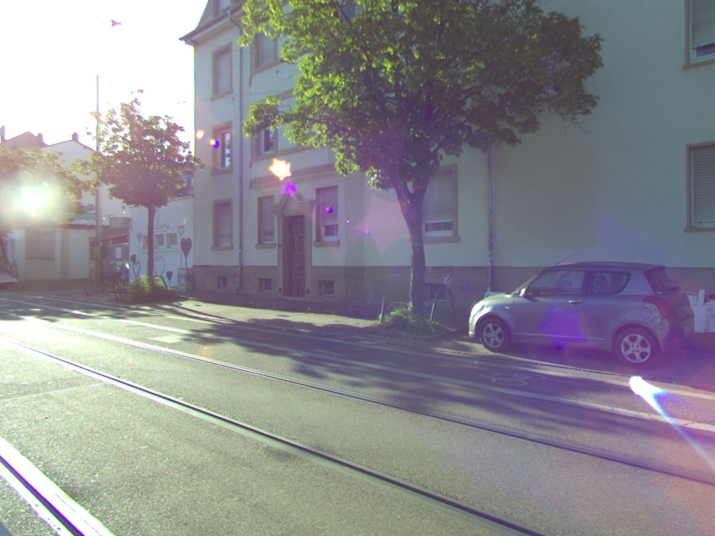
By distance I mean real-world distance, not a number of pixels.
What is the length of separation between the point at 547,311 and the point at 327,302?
32.4 feet

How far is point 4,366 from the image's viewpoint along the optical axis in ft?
28.1

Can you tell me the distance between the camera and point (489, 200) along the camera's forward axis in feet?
43.1

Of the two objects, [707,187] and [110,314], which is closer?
[707,187]

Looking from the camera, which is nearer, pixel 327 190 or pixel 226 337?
pixel 226 337

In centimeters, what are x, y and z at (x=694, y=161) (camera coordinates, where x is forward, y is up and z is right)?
(1000, 205, 668)

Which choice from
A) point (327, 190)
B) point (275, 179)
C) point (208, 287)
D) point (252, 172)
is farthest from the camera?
point (208, 287)

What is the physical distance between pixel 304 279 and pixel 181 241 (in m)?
9.27

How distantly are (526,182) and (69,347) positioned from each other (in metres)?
10.3

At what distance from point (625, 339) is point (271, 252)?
46.2 feet

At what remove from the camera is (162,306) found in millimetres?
20974

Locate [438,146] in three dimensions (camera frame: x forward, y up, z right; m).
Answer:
(12.06, 2.69, 1.85)

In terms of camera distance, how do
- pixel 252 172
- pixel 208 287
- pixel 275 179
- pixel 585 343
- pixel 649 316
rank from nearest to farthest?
pixel 649 316, pixel 585 343, pixel 275 179, pixel 252 172, pixel 208 287

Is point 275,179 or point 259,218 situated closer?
point 275,179

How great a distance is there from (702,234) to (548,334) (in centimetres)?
420

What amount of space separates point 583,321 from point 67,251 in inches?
1447

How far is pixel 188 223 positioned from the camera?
985 inches

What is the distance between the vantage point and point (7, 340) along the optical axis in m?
11.6

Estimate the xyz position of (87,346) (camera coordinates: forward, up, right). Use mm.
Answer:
(10451, -1404, -4959)

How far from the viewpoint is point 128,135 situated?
70.0 feet

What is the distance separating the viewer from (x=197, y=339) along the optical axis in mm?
11374

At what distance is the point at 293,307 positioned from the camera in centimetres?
1781

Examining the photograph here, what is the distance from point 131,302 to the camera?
23584 mm
